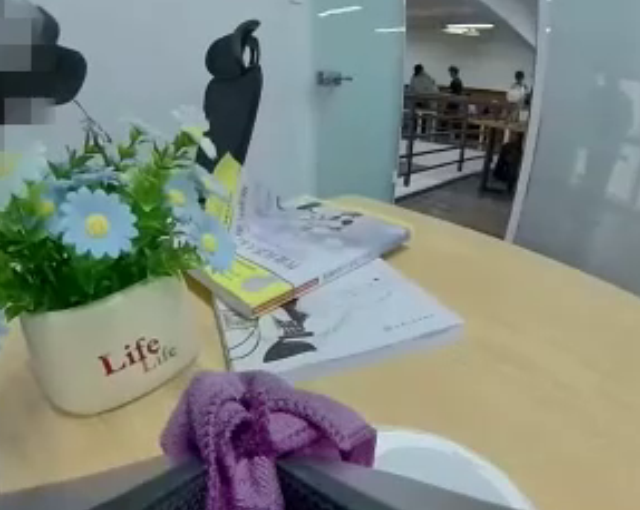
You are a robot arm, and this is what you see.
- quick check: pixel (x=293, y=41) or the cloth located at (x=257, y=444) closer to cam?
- The cloth located at (x=257, y=444)
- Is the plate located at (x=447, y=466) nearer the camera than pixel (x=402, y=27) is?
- Yes
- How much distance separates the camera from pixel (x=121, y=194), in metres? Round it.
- 0.15m
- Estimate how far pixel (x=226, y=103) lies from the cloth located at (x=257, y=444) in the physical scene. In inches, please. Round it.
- 45in
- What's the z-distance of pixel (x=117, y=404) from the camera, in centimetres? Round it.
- 18cm
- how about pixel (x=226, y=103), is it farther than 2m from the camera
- No
